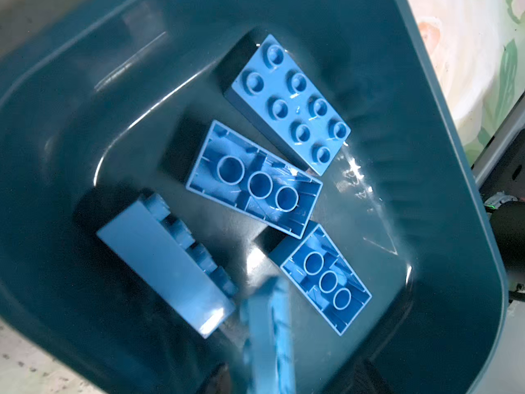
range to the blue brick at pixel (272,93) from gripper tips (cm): 11.0
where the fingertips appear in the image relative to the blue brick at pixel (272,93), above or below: below
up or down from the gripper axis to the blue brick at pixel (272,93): up
